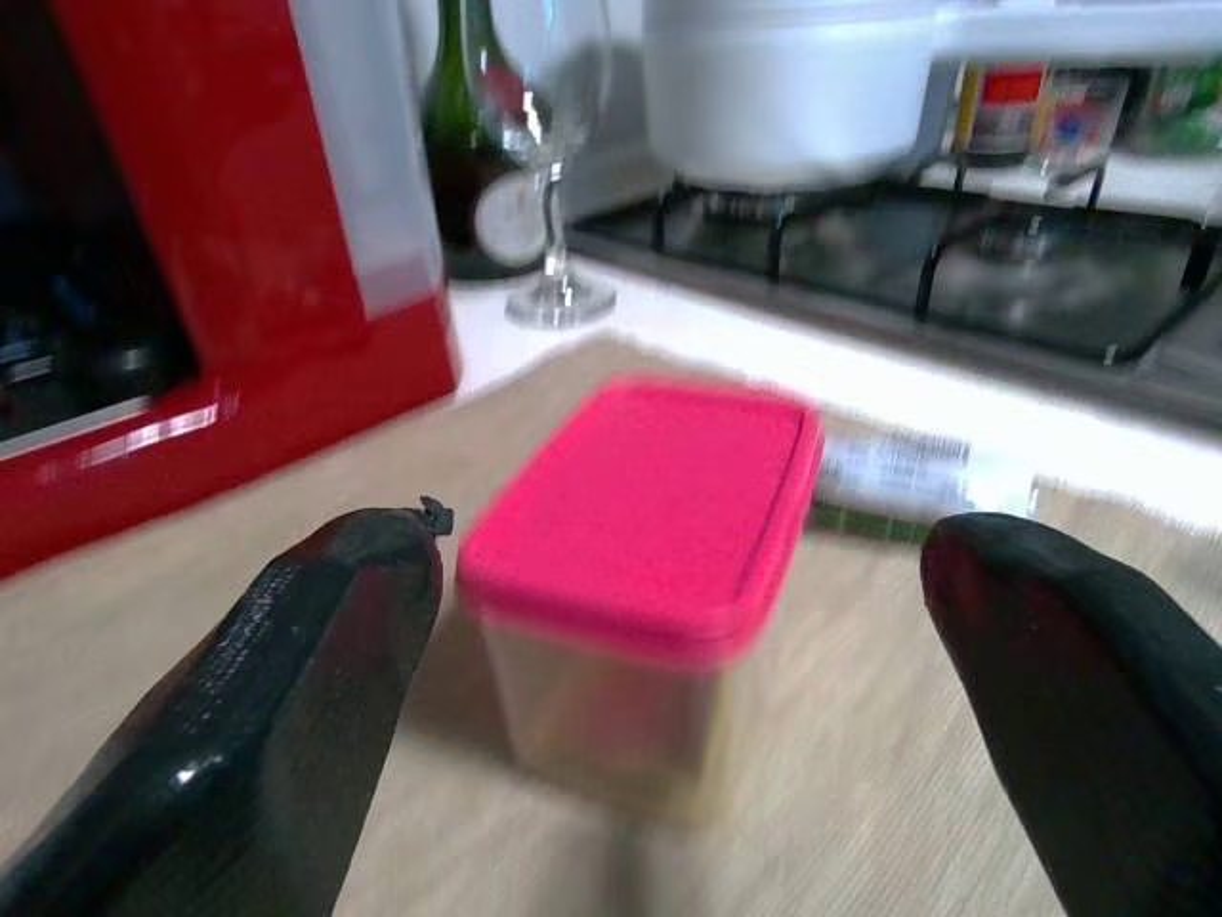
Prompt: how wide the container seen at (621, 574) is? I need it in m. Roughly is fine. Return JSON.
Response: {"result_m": 0.06}

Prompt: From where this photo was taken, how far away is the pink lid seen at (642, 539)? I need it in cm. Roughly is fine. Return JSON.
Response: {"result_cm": 16}

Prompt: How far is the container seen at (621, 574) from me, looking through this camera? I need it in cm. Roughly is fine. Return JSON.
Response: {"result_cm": 15}

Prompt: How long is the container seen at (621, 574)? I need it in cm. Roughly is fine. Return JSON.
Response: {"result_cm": 10}

